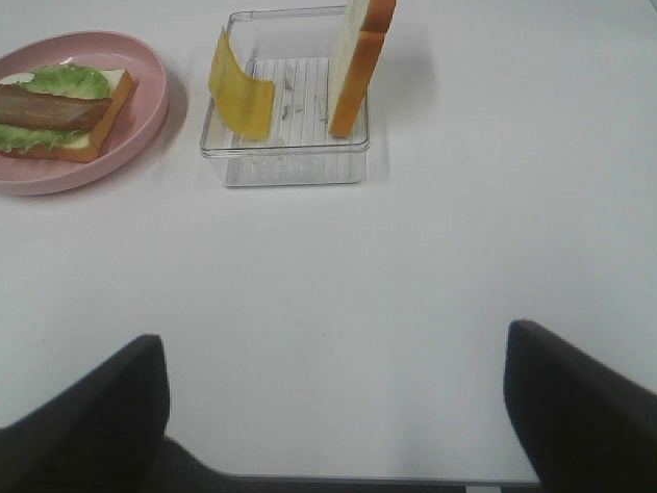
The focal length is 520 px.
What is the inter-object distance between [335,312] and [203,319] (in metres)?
0.096

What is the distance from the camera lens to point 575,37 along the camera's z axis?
1.708 ft

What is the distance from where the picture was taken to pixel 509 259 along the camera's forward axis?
0.385 meters

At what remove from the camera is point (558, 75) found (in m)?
0.491

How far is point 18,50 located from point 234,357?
411mm

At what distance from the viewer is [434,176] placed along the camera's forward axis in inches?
17.11

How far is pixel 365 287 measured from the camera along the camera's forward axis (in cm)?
38.2

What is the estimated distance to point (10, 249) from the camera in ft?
1.408

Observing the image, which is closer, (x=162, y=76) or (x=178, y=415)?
(x=178, y=415)

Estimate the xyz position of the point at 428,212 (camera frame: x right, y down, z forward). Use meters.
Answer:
(0.080, -0.027, 0.414)

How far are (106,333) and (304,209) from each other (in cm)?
17.4

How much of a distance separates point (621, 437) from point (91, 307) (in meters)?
0.383

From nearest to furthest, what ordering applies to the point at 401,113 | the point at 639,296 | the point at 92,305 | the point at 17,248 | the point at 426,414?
the point at 426,414
the point at 639,296
the point at 92,305
the point at 17,248
the point at 401,113

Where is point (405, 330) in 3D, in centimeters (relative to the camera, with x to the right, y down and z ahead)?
(5.3, 5.8, 36.1)

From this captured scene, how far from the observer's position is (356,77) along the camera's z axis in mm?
408

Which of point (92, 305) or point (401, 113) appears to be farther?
point (401, 113)

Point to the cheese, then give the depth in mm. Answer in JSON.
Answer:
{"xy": [242, 87], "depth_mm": 490}

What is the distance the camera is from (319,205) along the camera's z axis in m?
0.428
